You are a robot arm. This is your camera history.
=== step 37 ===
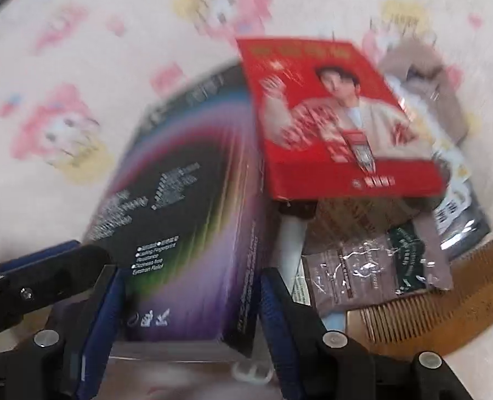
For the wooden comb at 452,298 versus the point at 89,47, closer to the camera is the wooden comb at 452,298.
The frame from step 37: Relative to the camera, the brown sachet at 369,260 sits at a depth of 17.2 cm.
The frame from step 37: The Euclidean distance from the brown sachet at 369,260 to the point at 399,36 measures 17.1 cm.
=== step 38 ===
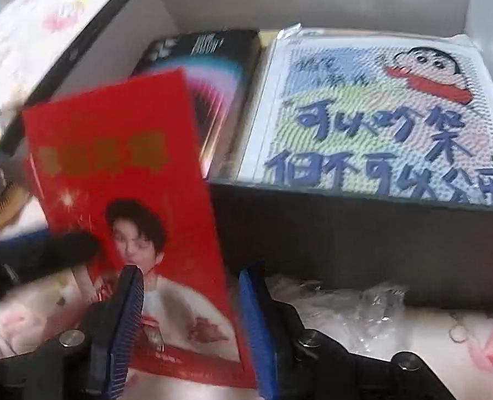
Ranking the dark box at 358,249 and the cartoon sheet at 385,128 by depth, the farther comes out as the cartoon sheet.
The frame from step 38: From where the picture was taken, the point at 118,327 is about 8.2 cm away.
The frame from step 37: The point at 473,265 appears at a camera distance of 16.7 cm.
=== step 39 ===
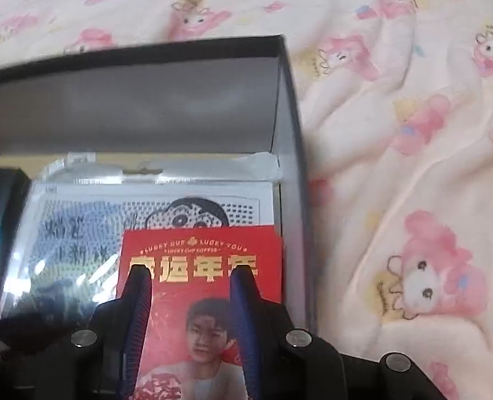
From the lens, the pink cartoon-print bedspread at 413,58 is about 31.8 cm away.
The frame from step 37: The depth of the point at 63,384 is 5.9 cm.
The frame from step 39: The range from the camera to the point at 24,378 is 5.9 cm.
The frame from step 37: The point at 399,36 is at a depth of 22.1 cm.
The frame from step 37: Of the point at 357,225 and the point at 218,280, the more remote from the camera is the point at 357,225.
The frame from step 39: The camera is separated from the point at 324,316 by 20.2 cm.
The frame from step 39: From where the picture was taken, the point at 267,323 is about 8.7 cm away.
